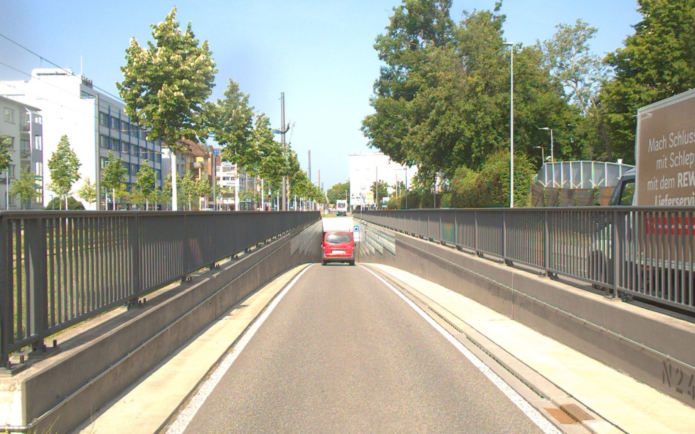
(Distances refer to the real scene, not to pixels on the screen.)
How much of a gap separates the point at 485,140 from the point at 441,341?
5019 cm

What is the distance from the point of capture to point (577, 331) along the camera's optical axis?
8430 mm

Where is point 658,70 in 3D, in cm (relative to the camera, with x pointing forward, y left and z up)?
(4464, -2029, 909)

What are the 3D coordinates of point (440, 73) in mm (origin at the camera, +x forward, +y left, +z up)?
(58499, -7919, 11674)

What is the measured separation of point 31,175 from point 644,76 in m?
58.0

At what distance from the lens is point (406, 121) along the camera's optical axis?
217 ft

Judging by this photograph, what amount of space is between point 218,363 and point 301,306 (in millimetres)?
5774

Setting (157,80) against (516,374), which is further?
(157,80)

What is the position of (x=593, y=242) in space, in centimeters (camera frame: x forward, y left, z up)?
(840, -302, -29)

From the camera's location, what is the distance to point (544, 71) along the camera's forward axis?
183ft

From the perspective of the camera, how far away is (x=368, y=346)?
8.79 meters

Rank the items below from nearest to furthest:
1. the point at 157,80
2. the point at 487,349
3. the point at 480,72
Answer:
the point at 487,349 → the point at 157,80 → the point at 480,72

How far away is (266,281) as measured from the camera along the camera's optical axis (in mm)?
19466

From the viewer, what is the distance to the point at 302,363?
303 inches

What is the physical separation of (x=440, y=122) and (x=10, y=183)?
164 feet

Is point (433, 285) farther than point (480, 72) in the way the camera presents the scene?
No

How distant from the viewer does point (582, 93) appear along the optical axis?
54.1 meters

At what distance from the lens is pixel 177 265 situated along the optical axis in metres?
9.46

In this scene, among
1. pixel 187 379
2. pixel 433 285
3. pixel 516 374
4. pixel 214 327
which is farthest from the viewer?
pixel 433 285

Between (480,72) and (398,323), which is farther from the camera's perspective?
(480,72)

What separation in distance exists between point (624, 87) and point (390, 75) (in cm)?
3628

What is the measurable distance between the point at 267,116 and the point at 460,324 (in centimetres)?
2647

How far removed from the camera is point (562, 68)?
56990 millimetres
